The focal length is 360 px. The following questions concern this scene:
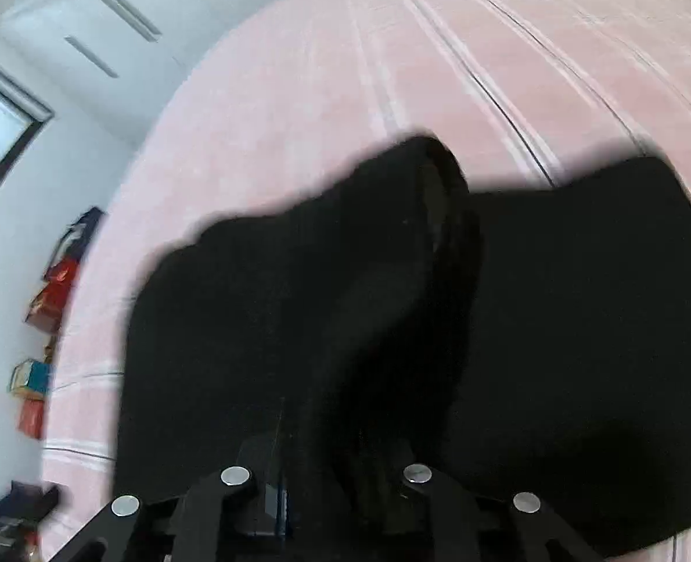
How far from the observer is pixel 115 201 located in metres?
0.556

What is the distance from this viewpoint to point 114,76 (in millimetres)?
1799

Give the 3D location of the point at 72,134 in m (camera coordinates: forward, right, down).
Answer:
(1.840, -1.880, -1.105)

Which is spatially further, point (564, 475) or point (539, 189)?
point (539, 189)

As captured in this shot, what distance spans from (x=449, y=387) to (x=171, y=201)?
386 millimetres

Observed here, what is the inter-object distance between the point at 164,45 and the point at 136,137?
845mm

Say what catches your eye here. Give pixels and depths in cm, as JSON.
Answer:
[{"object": "pants", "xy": [582, 333], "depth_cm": 12.4}]

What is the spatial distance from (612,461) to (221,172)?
394 mm

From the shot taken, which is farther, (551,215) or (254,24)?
(254,24)

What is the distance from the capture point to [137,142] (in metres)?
2.324

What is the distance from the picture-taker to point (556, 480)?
0.102m

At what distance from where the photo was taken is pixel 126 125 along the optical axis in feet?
7.110

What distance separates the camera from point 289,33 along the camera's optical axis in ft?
1.856

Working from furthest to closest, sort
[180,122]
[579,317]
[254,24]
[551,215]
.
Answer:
[254,24], [180,122], [551,215], [579,317]

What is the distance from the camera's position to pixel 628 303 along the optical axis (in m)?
0.119

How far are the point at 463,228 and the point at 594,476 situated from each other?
0.121 meters

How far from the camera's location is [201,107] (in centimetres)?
55.9

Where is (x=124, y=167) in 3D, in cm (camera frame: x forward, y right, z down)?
(226.8, -165.2, -91.1)
